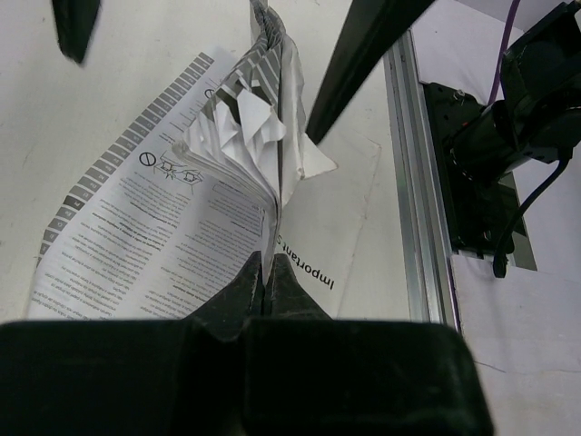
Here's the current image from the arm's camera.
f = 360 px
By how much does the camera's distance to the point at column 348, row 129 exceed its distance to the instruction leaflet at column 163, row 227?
9.8 cm
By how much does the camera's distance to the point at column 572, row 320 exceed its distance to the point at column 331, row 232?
5.8 cm
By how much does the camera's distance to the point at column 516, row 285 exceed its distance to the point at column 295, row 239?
6.2 cm
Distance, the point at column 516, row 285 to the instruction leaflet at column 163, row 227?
32.2 cm
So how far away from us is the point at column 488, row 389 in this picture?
27.8 cm
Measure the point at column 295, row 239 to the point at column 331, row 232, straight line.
3.3 cm
